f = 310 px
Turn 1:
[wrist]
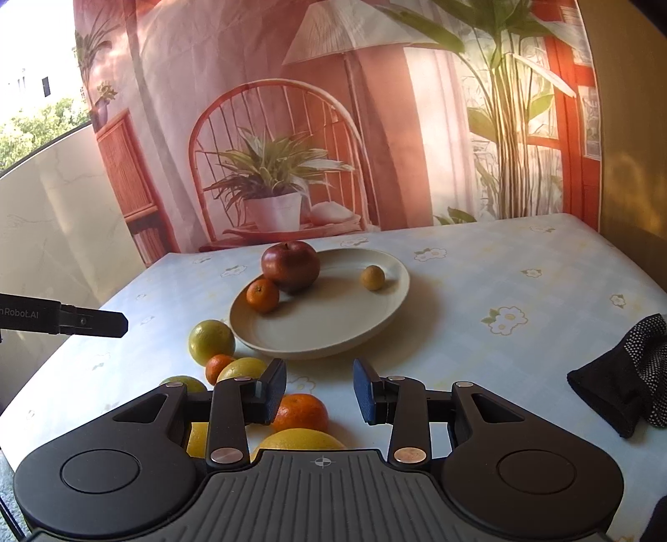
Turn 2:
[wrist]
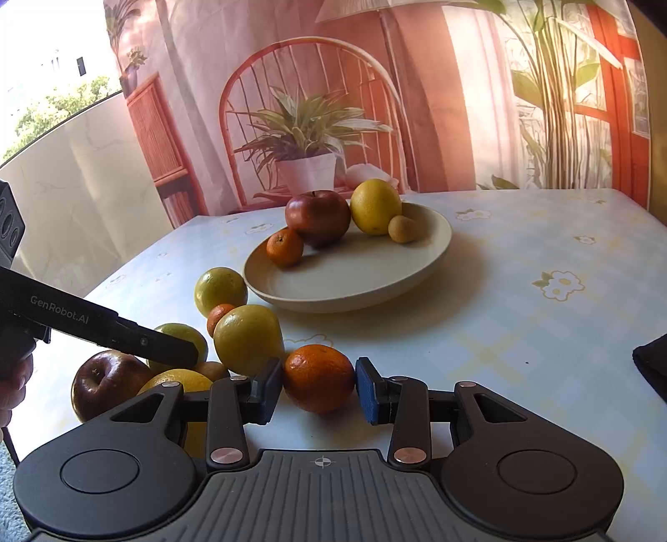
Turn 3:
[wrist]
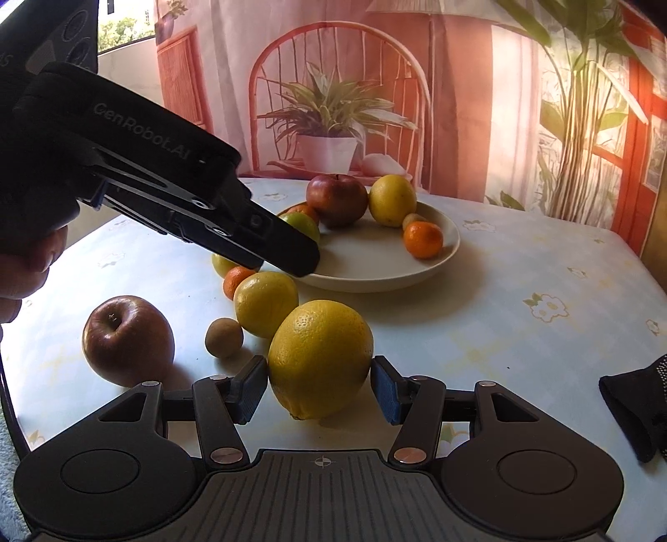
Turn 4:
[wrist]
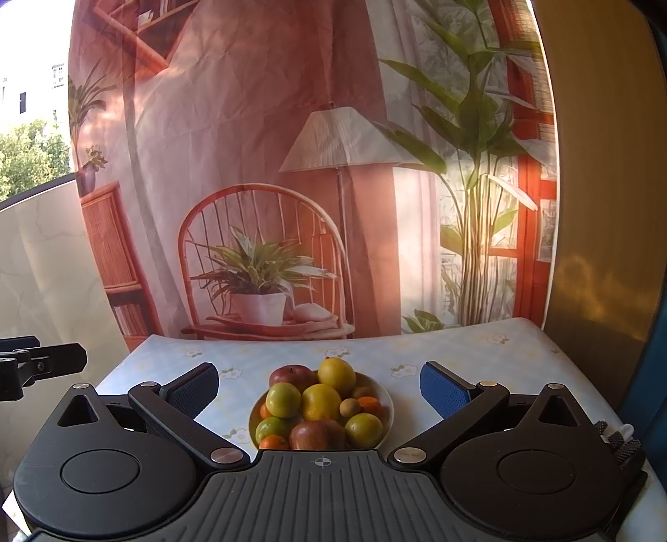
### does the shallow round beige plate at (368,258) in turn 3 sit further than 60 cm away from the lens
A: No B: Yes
A

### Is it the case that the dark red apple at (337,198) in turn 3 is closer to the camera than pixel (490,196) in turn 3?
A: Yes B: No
A

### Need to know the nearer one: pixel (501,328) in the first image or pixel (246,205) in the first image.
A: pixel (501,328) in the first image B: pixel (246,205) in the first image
A

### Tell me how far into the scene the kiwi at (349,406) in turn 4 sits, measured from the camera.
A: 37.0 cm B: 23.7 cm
A

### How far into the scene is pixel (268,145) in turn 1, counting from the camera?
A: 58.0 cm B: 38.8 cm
A

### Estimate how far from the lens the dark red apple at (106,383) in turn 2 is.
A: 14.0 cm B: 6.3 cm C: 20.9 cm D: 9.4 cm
A

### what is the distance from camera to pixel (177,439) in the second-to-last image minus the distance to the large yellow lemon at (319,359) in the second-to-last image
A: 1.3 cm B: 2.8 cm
B

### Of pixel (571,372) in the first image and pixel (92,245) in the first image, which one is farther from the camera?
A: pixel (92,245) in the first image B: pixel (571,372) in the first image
A

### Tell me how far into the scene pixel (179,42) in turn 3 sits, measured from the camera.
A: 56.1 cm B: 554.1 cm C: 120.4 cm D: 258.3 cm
A

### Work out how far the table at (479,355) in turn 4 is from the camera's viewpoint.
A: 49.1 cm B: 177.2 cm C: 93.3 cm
A

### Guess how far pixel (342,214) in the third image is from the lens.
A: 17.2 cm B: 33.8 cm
B

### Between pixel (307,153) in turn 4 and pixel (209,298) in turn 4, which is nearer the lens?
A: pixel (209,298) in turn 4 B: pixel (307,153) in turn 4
B

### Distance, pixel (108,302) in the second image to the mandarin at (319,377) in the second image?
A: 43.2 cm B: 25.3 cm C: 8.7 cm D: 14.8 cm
A

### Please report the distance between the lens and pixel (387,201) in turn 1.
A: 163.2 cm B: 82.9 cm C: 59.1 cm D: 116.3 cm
C

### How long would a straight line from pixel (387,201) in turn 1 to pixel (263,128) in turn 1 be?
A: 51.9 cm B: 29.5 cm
B

